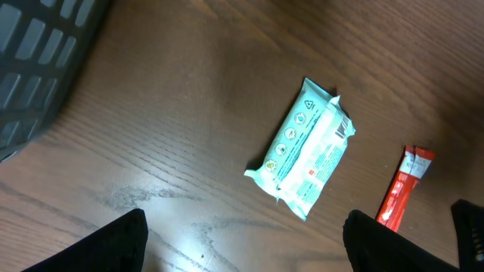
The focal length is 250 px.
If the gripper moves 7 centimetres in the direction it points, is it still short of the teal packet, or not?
yes

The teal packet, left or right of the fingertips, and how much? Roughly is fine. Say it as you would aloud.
seven centimetres right

